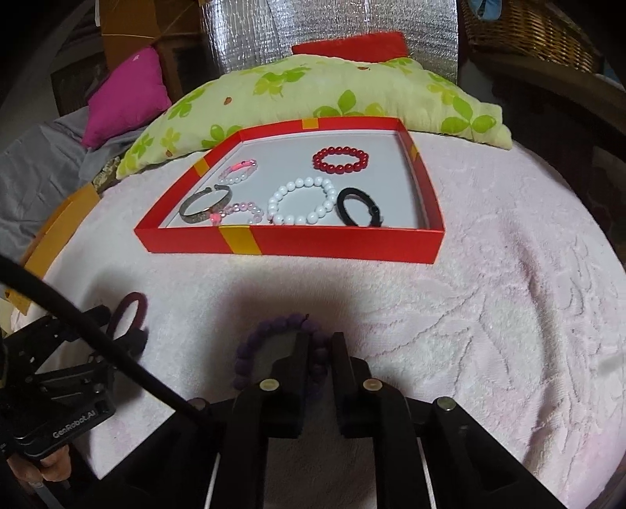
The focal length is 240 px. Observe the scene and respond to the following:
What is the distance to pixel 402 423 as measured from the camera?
5.8 cm

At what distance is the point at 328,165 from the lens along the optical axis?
0.235m

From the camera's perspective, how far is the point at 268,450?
0.313 ft

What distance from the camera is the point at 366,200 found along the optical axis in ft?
0.634

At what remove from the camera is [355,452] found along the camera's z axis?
0.091 metres

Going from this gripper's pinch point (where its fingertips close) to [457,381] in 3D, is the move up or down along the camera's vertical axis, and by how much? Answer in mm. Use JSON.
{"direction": "down", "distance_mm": 20}

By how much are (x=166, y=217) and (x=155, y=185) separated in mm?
183

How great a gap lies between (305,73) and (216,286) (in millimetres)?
416

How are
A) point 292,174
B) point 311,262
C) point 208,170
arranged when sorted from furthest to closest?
point 208,170
point 292,174
point 311,262

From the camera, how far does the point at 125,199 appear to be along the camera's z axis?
13.03 inches

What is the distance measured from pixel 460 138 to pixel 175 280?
0.475 metres

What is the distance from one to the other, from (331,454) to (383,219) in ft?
0.544

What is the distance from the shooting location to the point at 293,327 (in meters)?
0.137

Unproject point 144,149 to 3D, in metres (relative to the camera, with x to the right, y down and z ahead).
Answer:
(-0.409, -0.298, 0.400)

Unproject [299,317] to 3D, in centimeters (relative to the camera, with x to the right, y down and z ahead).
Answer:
(-1.0, 2.5, 13.9)

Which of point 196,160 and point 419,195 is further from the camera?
point 196,160

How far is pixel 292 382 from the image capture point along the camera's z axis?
80 mm

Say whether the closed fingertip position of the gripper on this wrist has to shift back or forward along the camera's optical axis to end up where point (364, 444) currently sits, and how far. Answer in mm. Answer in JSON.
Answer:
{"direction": "back", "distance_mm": 36}

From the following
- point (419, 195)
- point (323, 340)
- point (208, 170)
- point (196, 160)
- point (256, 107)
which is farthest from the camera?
point (196, 160)

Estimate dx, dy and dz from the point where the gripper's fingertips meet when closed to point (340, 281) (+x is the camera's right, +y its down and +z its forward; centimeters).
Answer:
(1.4, -3.2, 2.5)

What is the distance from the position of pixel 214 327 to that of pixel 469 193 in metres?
0.272

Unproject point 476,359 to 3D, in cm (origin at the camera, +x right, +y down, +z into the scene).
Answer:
(9.0, 4.8, 10.9)

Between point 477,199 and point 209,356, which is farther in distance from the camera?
point 477,199

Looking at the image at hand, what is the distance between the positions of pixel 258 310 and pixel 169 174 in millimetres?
366

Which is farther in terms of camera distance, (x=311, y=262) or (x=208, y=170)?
(x=208, y=170)

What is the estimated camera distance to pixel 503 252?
0.158 m

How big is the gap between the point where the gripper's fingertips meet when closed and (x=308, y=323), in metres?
0.013
